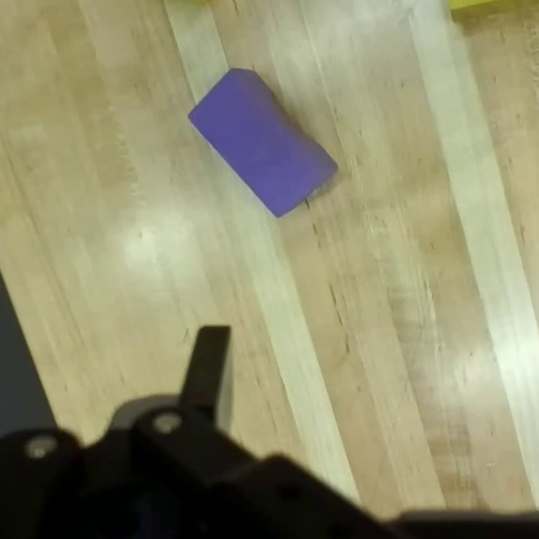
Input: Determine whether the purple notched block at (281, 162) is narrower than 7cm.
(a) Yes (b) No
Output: a
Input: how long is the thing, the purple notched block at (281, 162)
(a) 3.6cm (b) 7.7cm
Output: b
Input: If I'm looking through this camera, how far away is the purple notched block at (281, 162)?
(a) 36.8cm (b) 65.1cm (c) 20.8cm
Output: a
